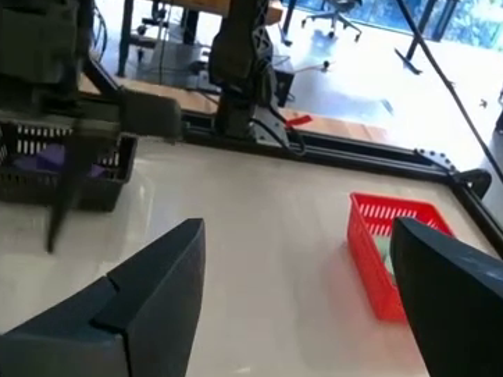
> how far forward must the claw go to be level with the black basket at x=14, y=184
31.2 cm
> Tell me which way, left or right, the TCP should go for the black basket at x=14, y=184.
left
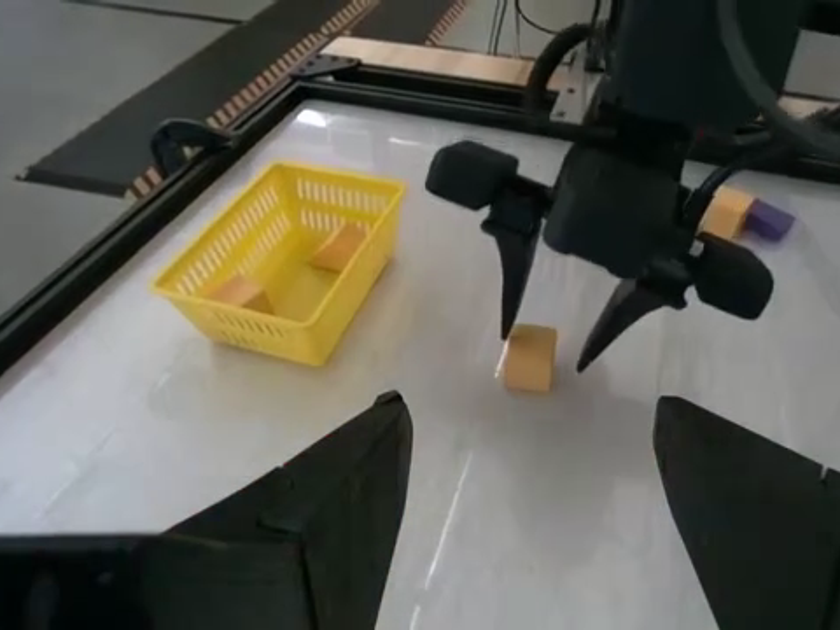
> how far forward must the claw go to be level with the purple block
37.8 cm
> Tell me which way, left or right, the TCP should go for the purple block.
right
